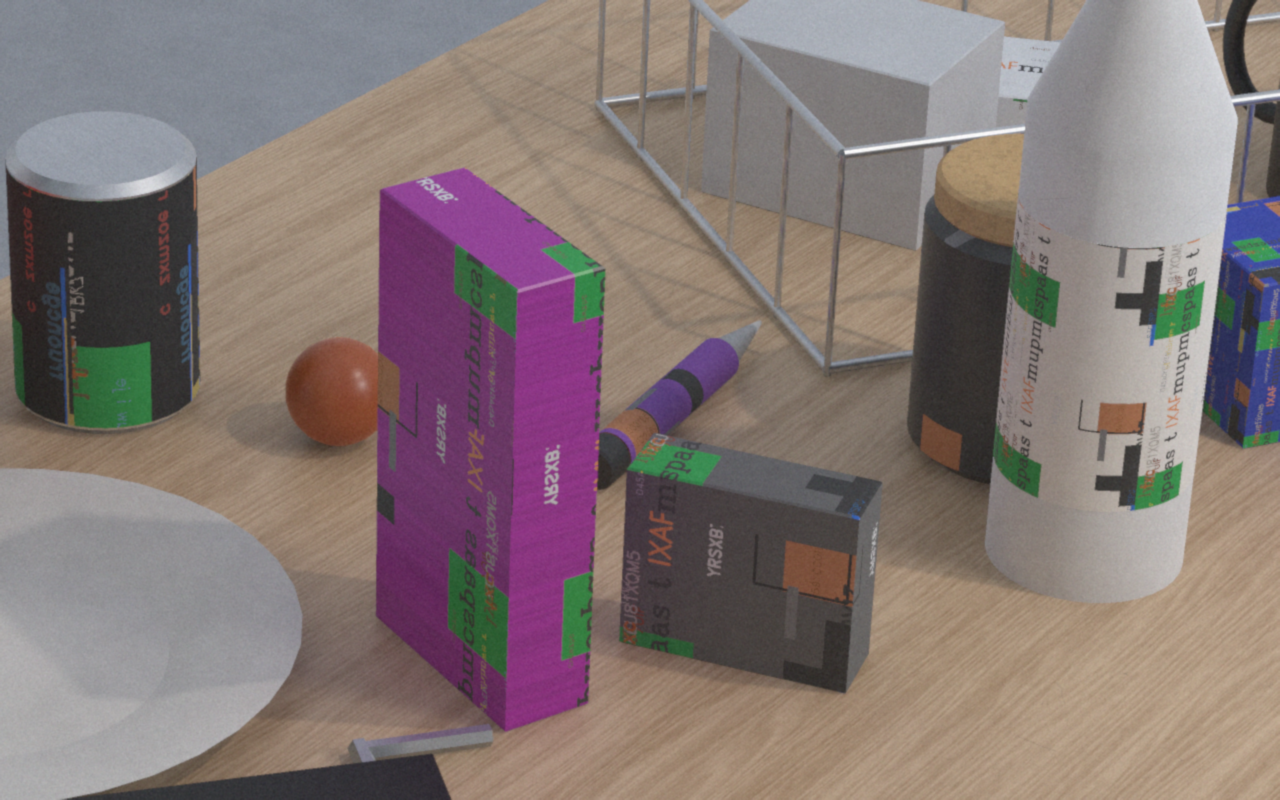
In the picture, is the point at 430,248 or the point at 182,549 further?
the point at 182,549

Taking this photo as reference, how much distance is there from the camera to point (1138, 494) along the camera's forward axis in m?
1.481

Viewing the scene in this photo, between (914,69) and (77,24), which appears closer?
(914,69)

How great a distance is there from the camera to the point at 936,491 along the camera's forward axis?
5.150 feet

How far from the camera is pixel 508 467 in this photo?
1359 mm

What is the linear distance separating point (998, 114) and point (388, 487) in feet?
1.622

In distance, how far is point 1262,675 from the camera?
57.59 inches

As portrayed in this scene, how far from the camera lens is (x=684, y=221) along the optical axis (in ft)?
5.797

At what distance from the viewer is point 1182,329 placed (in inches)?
57.20

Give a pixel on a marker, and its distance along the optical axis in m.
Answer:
[670, 401], 1.590 m

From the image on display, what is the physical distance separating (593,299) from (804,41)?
427 mm

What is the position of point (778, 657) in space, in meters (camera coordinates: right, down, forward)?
(0.050, 0.093, 1.443)

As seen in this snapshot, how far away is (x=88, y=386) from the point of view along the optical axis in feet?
5.143

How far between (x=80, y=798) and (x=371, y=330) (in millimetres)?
381

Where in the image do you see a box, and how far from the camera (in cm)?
(487,444), 136.8 cm

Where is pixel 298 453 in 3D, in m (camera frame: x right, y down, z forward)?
(-0.135, 0.021, 1.576)

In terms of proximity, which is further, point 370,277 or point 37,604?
point 370,277

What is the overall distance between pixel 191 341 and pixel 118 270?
56 mm

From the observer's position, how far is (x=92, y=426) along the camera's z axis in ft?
5.172
